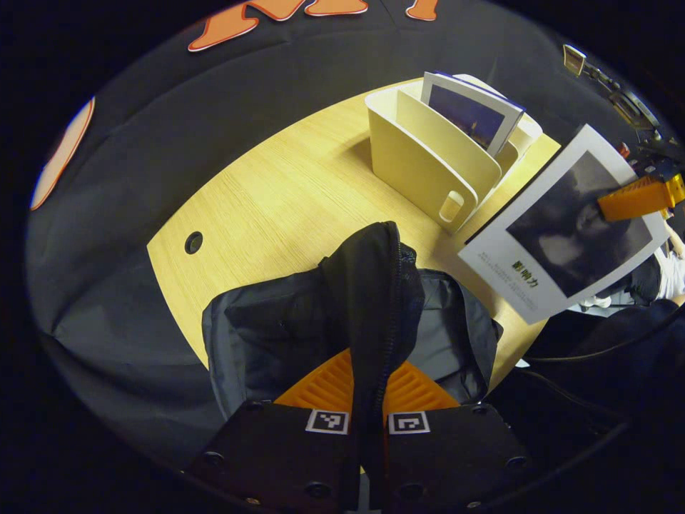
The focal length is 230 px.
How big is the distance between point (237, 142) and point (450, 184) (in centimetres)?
46.3

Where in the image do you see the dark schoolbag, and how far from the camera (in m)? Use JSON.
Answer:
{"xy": [266, 335], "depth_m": 0.301}

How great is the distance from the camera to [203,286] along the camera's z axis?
0.39 m

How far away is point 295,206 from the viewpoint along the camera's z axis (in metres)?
0.41

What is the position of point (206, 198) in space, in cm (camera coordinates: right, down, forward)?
(-32.2, -15.4, 45.3)

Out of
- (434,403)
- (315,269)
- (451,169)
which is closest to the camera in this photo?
(434,403)

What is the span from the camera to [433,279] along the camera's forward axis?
1.011ft

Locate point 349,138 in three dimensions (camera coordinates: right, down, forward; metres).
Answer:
(0.009, -0.306, 0.457)

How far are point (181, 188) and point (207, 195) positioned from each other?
75 millimetres

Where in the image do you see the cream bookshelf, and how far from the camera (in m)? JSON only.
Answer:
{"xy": [424, 161], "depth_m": 0.264}

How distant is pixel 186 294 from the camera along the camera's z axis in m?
0.39

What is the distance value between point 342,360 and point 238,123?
0.53m

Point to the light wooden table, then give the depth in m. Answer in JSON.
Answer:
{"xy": [281, 200], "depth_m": 0.423}

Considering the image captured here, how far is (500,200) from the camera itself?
37.4cm

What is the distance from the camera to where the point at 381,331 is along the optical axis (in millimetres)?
109

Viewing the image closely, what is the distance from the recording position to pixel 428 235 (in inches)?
14.28

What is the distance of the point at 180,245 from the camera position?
1.406ft

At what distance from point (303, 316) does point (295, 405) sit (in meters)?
0.23

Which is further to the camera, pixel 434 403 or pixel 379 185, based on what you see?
pixel 379 185

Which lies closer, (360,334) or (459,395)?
(360,334)
